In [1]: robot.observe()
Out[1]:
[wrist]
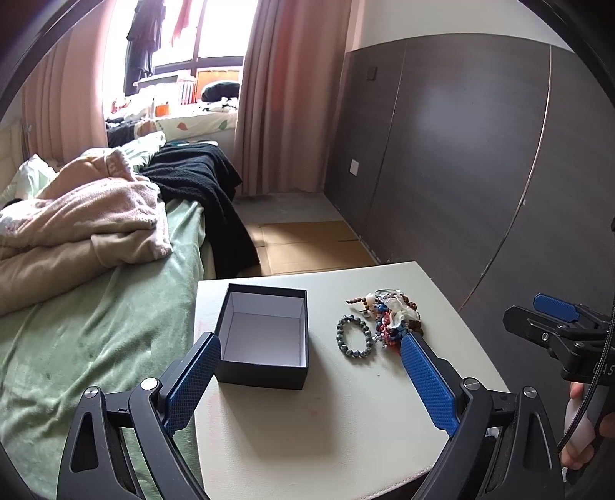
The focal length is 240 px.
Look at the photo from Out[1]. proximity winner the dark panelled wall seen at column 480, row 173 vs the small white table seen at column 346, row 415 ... The small white table
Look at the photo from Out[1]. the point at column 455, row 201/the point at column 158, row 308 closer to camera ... The point at column 158, row 308
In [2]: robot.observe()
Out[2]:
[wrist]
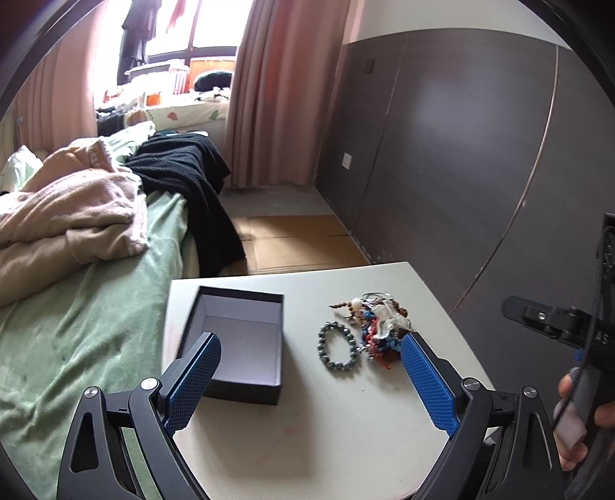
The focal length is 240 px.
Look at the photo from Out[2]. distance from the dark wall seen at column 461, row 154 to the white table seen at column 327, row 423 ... 0.804 meters
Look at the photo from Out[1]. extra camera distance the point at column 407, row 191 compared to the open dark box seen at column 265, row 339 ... 0.626 meters
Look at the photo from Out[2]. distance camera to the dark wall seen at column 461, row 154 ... 0.585 meters
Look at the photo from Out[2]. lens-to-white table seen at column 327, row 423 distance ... 0.213 meters
